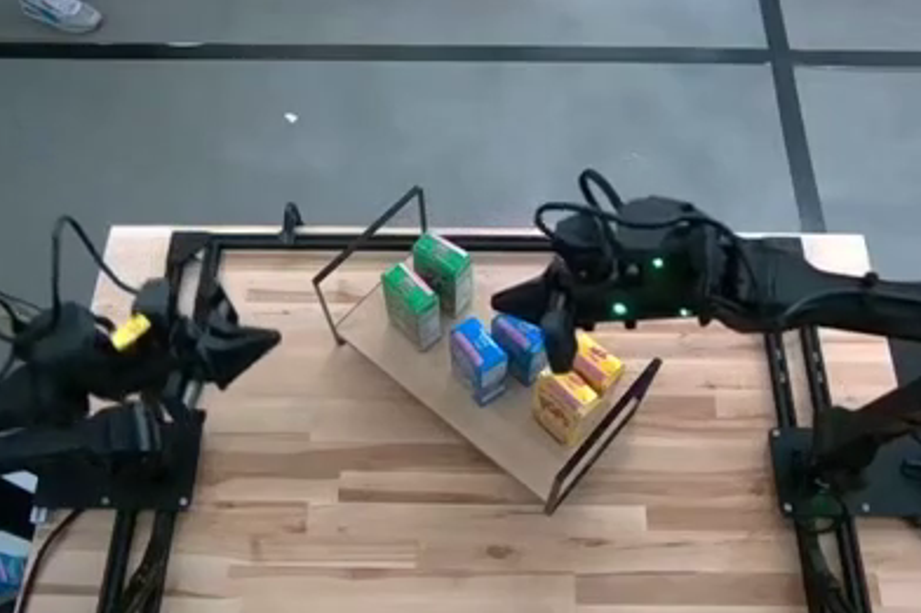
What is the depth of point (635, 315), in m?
0.71
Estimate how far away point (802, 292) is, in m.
0.65
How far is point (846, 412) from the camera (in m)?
0.90
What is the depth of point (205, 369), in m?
0.74
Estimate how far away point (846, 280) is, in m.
0.66
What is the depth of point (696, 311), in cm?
69.2
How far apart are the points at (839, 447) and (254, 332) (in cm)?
68.3
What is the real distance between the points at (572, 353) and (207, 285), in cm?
40.5
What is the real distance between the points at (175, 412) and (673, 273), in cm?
46.9
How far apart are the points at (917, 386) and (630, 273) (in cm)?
34.6
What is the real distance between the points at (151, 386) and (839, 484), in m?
0.81
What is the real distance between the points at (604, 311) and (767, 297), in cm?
14.5
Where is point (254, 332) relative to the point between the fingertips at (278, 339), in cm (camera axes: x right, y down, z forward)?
-2.4, -0.7, 0.1
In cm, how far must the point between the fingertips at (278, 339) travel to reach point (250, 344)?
2.8
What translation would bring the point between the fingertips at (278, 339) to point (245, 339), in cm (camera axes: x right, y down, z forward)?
-3.2, 0.0, -0.7
